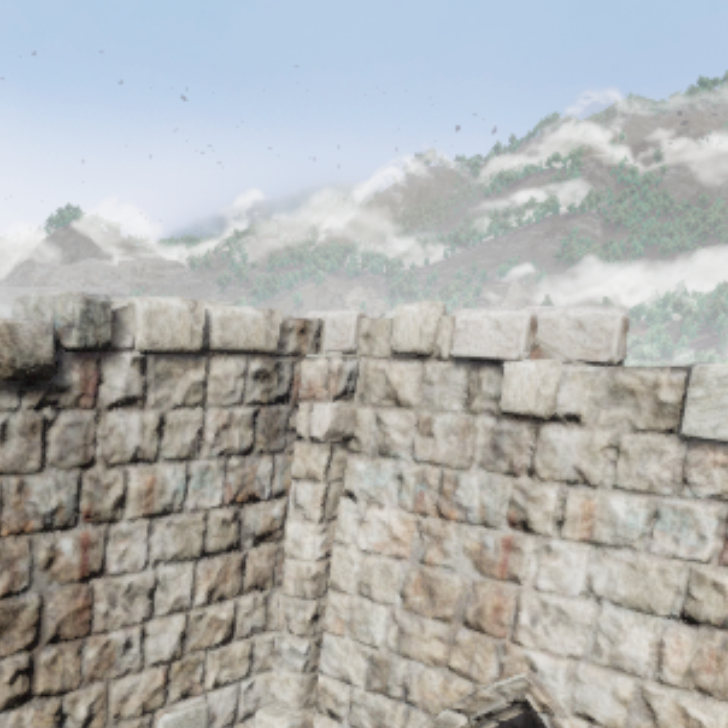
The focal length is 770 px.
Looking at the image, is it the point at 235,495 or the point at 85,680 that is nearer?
the point at 85,680

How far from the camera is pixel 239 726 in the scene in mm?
6553

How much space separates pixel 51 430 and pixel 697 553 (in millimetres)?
4323

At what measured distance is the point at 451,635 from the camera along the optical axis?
20.2ft

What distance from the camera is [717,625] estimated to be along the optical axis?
518 cm

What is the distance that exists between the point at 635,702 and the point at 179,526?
138 inches

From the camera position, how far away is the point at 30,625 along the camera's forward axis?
4789mm

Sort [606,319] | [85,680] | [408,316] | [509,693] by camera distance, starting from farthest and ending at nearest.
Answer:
1. [408,316]
2. [606,319]
3. [509,693]
4. [85,680]

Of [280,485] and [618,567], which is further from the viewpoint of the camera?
[280,485]

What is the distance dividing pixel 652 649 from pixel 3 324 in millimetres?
4764

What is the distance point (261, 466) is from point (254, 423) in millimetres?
396

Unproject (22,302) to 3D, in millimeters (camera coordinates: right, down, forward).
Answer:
(-2422, -444, 5345)

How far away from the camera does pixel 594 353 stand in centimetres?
628

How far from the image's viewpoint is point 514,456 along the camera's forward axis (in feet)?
19.9

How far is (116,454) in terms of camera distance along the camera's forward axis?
5.37m

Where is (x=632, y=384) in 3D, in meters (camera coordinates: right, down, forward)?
(1.75, 0.19, 5.65)

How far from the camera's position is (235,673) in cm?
646

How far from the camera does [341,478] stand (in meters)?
6.94

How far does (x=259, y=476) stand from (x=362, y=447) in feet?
3.14

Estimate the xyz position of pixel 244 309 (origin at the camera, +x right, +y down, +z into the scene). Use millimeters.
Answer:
(-982, -412, 6341)

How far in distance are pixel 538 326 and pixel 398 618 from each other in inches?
103

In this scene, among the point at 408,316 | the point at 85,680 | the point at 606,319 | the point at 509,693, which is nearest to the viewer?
the point at 85,680

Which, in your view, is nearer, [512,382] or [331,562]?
[512,382]
